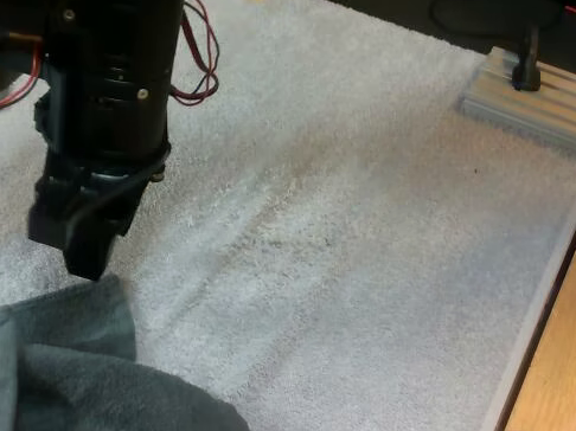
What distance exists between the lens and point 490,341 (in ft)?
1.578

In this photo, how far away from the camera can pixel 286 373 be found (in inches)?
17.87

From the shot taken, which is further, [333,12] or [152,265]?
[333,12]

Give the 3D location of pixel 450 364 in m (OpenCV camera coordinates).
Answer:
(0.104, 0.095, 0.466)

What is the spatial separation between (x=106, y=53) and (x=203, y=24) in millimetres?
363

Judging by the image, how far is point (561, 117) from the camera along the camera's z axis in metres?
0.611

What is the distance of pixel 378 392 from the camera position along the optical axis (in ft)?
1.475

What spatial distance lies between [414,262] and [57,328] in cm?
24.8

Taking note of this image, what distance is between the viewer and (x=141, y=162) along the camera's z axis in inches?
14.91

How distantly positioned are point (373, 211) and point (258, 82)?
166 mm

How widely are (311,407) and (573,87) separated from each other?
0.378m

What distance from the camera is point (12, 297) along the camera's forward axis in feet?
1.524

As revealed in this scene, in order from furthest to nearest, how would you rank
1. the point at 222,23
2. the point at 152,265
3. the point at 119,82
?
the point at 222,23
the point at 152,265
the point at 119,82

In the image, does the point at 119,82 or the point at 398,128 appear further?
the point at 398,128

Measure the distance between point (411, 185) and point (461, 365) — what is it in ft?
0.529

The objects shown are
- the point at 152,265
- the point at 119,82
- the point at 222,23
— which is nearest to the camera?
the point at 119,82

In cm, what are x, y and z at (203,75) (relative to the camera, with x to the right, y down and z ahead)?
(-7.5, -12.5, 64.0)

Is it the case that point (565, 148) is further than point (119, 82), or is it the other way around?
point (565, 148)

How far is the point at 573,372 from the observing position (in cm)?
46.7

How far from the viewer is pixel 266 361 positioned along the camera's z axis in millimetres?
457

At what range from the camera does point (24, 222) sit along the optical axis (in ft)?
1.651

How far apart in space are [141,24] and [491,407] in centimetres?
30.2

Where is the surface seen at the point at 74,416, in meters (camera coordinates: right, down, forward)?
(-0.124, 0.116, 0.417)
